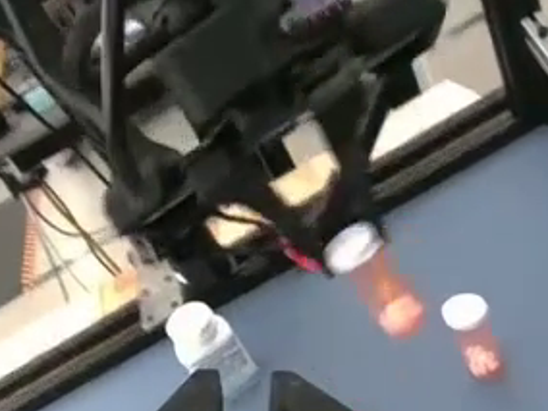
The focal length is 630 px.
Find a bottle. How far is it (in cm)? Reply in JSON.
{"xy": [207, 342], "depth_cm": 50.7}
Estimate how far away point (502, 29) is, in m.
0.55
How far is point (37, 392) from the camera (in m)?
0.68
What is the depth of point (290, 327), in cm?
56.7
